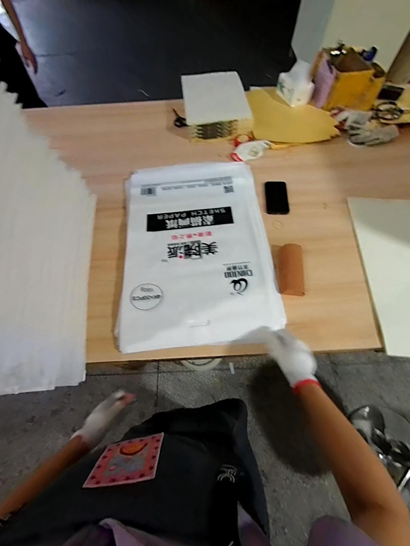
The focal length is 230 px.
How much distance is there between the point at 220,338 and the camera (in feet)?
1.93

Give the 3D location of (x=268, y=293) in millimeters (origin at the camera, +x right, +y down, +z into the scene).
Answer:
(173, 55, 633)

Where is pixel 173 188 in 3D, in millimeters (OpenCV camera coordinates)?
(-109, -295, 813)

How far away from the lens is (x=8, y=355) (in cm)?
38.3

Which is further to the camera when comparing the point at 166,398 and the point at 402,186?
the point at 166,398

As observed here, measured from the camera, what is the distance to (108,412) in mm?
531

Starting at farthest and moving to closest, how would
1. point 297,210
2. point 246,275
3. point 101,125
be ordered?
point 101,125
point 297,210
point 246,275

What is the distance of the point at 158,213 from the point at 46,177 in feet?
1.03

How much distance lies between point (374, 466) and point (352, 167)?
3.045 ft

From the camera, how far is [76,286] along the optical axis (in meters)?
0.61

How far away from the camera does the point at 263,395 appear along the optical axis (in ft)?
4.08

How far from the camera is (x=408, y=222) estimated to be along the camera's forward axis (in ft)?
2.53

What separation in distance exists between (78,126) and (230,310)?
1072mm

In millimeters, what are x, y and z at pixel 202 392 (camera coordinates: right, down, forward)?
(-11, 655, 1271)

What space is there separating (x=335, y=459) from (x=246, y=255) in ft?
1.58

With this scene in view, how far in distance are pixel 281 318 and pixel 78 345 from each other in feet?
1.70

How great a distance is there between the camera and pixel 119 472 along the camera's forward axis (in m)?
0.28

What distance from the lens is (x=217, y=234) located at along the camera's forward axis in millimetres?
727

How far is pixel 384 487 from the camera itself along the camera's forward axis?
12.20 inches

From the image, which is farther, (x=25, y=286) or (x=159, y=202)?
(x=159, y=202)

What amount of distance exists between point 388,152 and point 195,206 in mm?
771

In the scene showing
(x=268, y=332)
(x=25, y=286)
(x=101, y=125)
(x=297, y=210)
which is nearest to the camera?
(x=25, y=286)

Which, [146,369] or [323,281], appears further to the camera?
[146,369]
